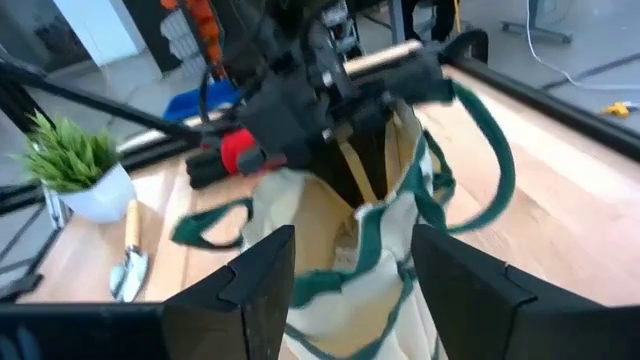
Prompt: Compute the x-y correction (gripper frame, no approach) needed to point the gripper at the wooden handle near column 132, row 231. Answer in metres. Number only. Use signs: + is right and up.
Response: (-0.262, -0.156)

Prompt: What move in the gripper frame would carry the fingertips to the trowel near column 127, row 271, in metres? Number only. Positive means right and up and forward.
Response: (-0.240, -0.177, 0.222)

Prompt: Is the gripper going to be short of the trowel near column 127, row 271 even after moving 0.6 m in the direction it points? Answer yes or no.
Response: No.

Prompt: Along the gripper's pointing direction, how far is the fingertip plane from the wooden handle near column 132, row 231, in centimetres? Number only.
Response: 28.0

